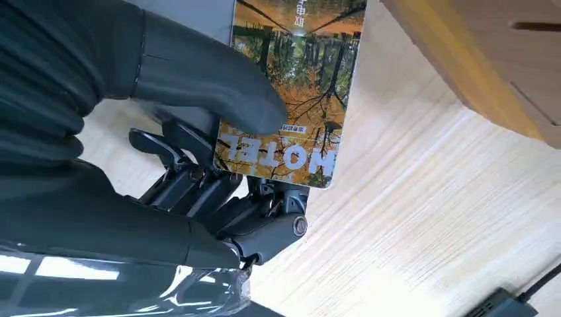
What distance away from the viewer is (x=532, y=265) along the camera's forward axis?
24.3cm

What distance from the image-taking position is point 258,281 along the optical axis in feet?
0.678

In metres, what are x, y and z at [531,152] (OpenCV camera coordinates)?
(0.168, -0.005, 0.190)

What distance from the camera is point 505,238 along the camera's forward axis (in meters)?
0.224

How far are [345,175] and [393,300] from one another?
0.139m

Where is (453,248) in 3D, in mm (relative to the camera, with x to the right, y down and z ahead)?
(135, 69, 221)

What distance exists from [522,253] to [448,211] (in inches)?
3.73

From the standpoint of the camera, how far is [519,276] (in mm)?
248

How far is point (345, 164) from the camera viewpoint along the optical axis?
17.4 centimetres

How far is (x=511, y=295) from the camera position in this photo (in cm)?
25.6

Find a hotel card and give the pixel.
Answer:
(292,92)

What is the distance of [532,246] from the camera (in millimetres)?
231

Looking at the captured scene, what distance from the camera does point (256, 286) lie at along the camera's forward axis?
209 millimetres

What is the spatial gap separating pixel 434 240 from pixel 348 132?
0.119 m
